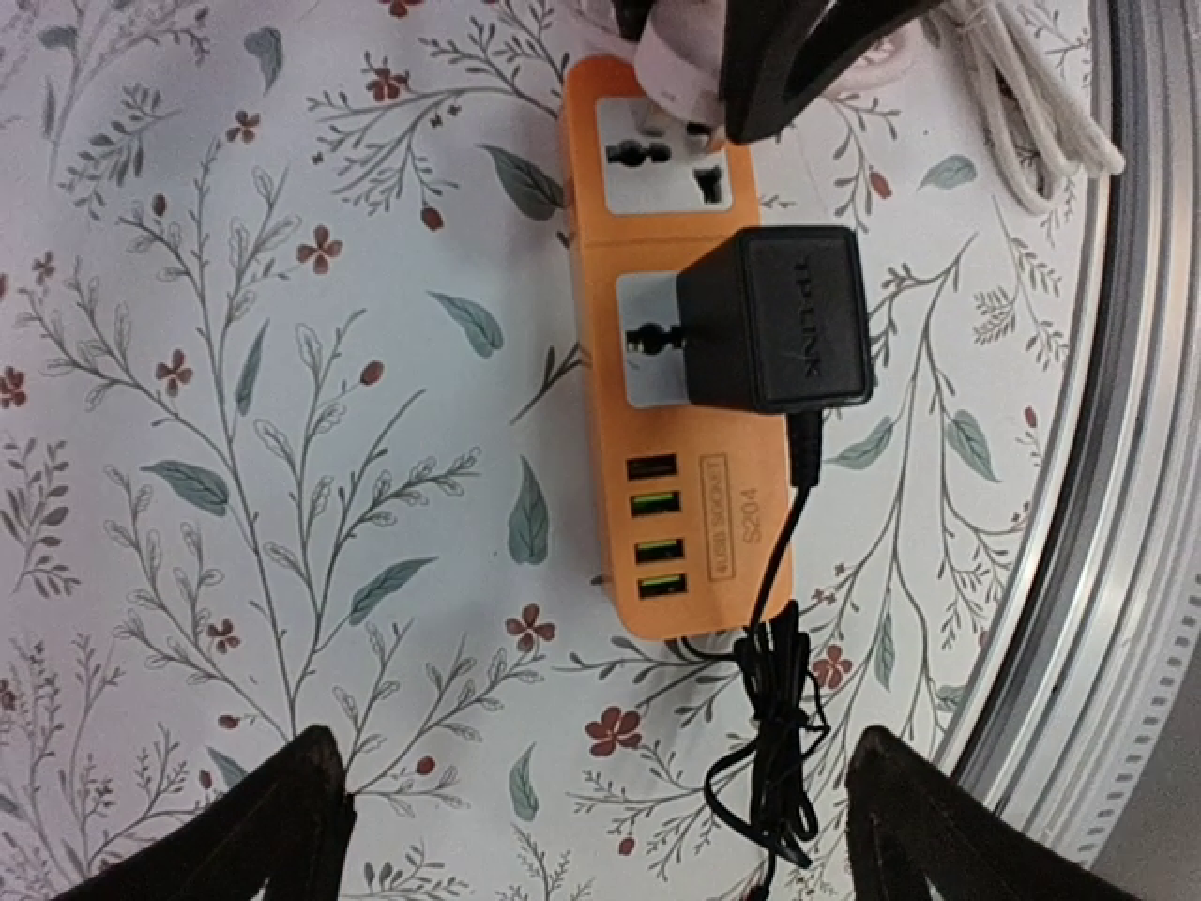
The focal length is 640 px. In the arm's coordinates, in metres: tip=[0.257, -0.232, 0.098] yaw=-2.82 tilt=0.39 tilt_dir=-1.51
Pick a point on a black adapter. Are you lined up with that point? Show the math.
Black adapter: pixel (774, 305)
Spot straight below the gripper: (564, 594)
Error right in the picture ≈ 0.034 m
Error up in the picture ≈ 0.076 m
Picture right, in the arm's axes = (cos(yaw), sin(yaw)) = (cos(-2.82), sin(-2.82)) = (-0.949, -0.316)
Picture up, in the arm's axes = (-sin(yaw), cos(yaw)) = (0.316, -0.949)
Move = error right × picture right + error up × picture up = 0.034 × (-0.949, -0.316) + 0.076 × (0.316, -0.949) = (-0.008, -0.083) m
New position = tip + move = (0.257, -0.232) + (-0.008, -0.083) = (0.249, -0.315) m
Distance to move = √((-0.008)² + (-0.083)²) = 0.083 m
Lined up (within 0.02 m)? 0.083 ≥ 0.02, so no
